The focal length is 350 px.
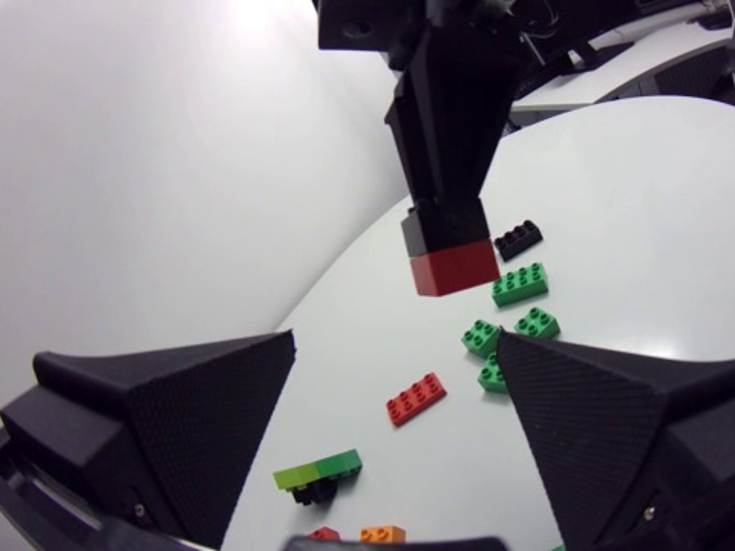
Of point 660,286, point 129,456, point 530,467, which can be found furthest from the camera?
point 660,286

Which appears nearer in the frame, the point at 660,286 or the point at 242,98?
the point at 660,286

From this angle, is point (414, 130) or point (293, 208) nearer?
point (414, 130)

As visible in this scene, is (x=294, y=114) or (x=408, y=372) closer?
(x=408, y=372)

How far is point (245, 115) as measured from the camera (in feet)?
2.565

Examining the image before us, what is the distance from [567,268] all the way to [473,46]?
310 mm

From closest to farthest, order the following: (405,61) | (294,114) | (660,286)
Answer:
(405,61) → (660,286) → (294,114)

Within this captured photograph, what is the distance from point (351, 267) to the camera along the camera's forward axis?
78.3 centimetres

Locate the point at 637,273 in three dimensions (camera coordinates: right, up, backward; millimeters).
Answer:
(265, -3, -268)

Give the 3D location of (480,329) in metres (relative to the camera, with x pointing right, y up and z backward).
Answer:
(0.115, -0.057, -0.344)

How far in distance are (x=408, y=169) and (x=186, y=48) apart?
0.869m

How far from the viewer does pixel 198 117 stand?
2.293ft

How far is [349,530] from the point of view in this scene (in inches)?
10.13

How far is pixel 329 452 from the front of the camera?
360 millimetres

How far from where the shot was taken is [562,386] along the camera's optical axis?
7.1cm

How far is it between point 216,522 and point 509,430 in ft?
0.828

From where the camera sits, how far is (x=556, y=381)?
0.243ft

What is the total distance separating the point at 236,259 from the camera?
75.0 centimetres

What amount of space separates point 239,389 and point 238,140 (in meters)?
0.826

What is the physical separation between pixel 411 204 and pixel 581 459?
2.782 feet

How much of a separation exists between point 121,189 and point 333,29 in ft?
2.175

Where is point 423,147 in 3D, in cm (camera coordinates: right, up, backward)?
(2.9, 6.8, -17.6)

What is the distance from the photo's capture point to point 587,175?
0.455m
